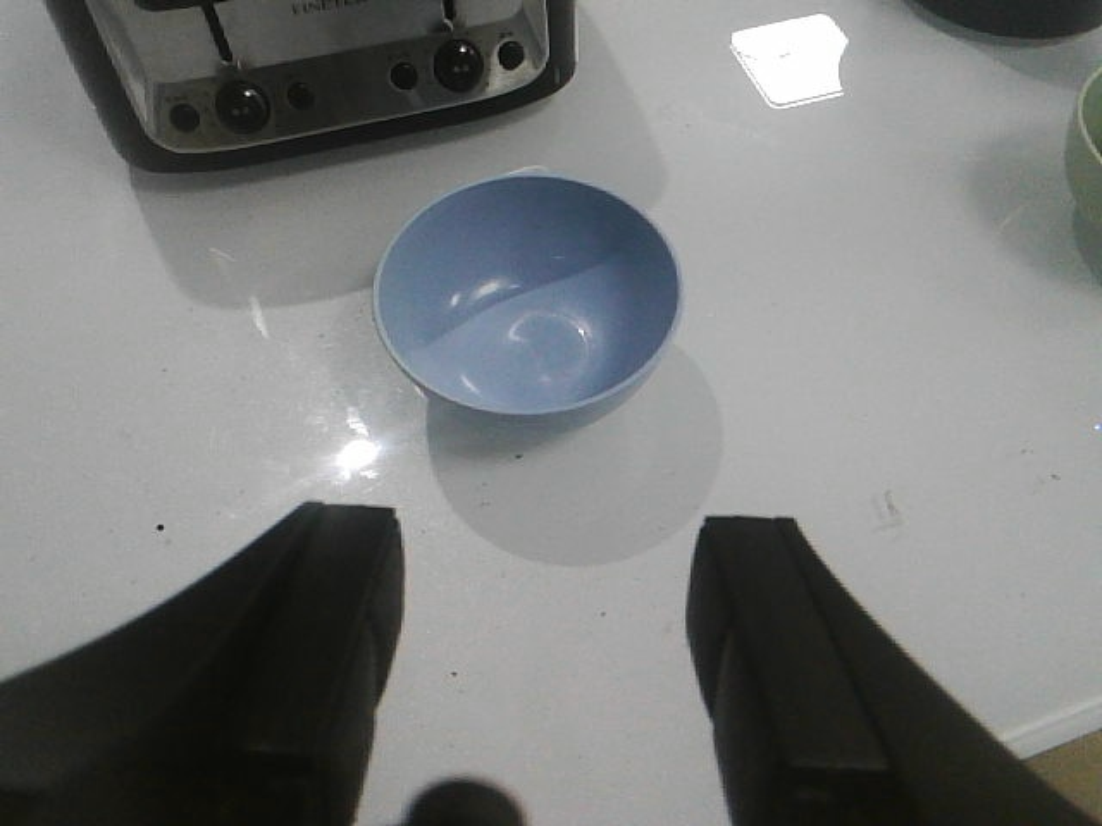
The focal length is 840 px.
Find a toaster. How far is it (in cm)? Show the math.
Pixel: (216, 85)
Edge pixels: (86, 86), (560, 86)
Apparent size = 560 - 86 = 474 px
Actual size ~ 24.9 cm
Distance from the camera = focal length * actual size / apparent size = 840 * 24.9 / 474 = 44.1 cm
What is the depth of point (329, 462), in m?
0.383
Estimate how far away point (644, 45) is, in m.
0.550
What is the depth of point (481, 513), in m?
0.367
